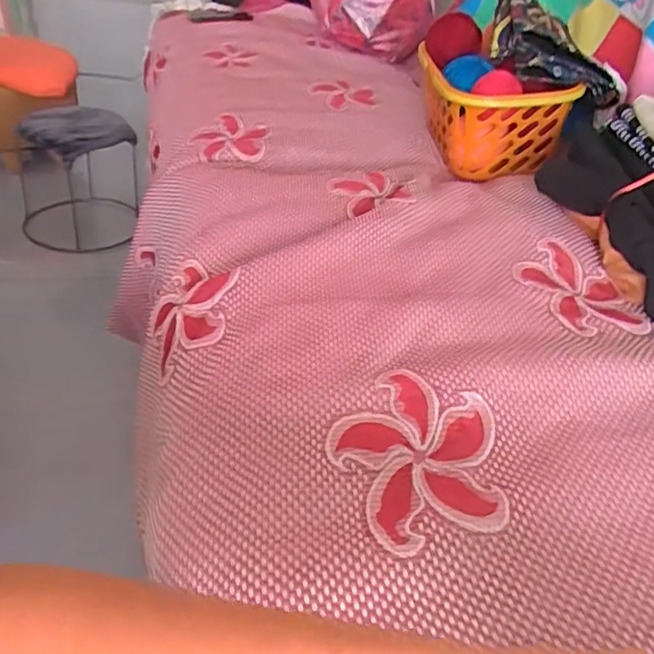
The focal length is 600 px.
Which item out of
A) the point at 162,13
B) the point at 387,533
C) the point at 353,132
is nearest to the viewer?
the point at 387,533

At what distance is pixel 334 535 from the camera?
39.0cm

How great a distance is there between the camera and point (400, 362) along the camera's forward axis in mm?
511

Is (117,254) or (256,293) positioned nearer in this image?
(256,293)

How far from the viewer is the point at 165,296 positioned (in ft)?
2.127

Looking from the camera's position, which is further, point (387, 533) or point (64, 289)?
point (64, 289)

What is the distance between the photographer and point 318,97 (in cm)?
111.6

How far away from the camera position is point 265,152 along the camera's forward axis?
0.900 meters

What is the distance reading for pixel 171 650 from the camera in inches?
8.90

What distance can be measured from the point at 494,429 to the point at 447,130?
25.99 inches

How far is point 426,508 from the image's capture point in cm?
40.1

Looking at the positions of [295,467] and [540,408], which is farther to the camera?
[540,408]

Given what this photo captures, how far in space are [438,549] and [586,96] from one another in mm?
782

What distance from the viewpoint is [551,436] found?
454mm

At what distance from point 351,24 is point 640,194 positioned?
1072mm

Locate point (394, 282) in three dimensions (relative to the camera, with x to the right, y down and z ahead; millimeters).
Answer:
(67, -44, 602)

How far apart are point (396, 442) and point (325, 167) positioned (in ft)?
1.667

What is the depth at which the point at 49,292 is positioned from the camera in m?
1.300

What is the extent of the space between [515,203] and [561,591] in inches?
21.99

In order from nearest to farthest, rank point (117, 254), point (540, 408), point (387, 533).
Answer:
point (387, 533) → point (540, 408) → point (117, 254)

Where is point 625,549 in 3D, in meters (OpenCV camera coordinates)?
(0.189, 0.141, 0.381)

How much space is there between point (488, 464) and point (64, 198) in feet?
5.089

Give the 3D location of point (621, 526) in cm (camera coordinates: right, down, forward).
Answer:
(19.4, 13.1, 39.6)
